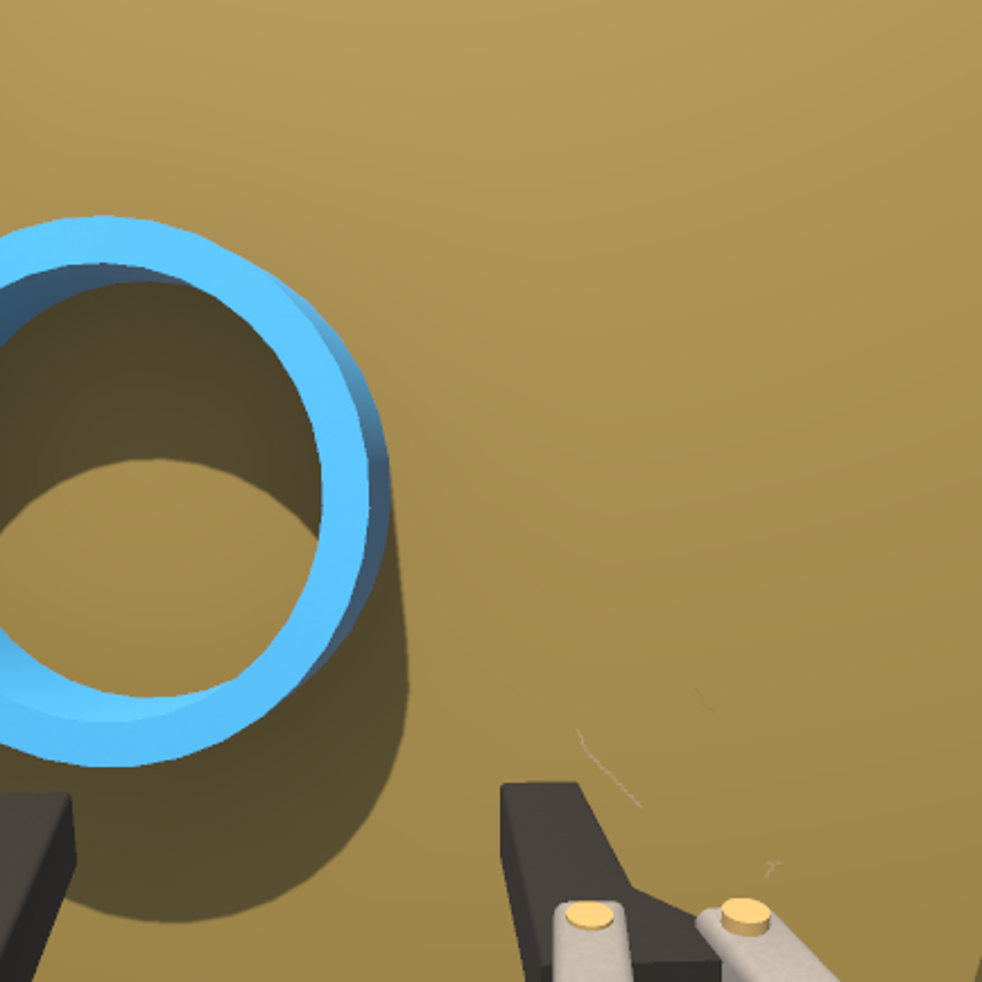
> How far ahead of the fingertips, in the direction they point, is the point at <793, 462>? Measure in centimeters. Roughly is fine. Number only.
8
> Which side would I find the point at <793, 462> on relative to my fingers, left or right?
right
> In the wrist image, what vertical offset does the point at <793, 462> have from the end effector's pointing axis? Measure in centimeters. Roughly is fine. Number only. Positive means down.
-3
